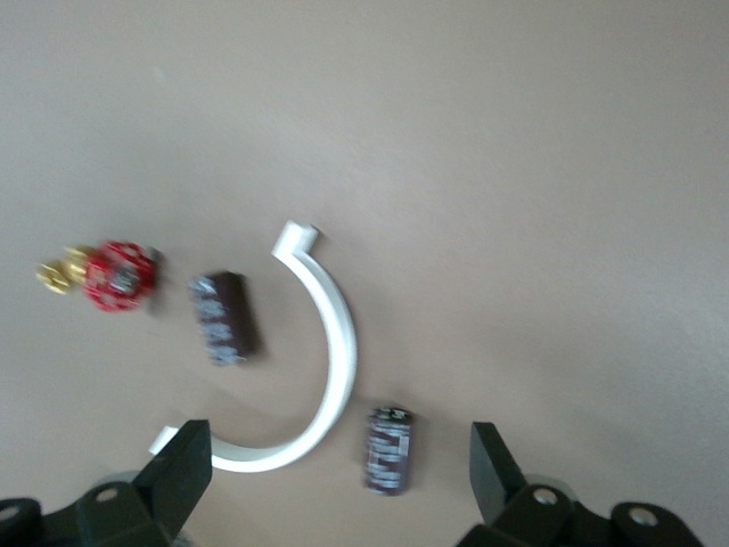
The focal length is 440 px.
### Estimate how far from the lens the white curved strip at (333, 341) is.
approx. 276 millimeters

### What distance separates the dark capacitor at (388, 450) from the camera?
approx. 268 millimeters

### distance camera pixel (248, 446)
approx. 323 millimeters

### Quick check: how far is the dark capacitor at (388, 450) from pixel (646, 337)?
approx. 164 millimeters

